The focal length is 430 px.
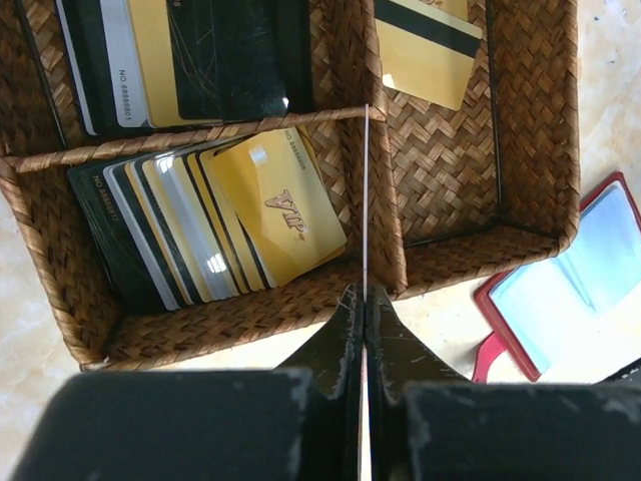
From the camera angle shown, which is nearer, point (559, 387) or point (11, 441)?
point (559, 387)

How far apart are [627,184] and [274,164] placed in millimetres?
288

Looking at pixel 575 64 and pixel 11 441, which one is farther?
pixel 11 441

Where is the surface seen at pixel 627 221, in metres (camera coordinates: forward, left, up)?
(0.325, -0.249, 0.015)

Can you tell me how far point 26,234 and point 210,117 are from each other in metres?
0.11

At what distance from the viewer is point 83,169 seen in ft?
0.75

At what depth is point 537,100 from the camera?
9.41 inches

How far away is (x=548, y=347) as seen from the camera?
339mm

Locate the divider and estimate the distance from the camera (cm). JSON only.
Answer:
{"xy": [388, 230], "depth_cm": 21.3}

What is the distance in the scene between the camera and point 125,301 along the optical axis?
0.25 metres

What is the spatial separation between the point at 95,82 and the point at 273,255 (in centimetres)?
12.6

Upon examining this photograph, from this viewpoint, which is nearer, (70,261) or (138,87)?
(70,261)

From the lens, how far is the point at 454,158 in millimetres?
288

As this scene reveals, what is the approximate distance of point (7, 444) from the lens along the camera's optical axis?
0.890 ft

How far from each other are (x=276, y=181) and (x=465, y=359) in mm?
205

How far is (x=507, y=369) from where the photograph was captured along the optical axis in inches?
13.47

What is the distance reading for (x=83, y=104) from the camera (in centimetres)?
23.3

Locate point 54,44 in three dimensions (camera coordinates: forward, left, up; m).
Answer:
(0.227, 0.131, 0.097)

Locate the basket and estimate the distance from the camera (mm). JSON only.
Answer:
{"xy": [536, 120], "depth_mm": 243}
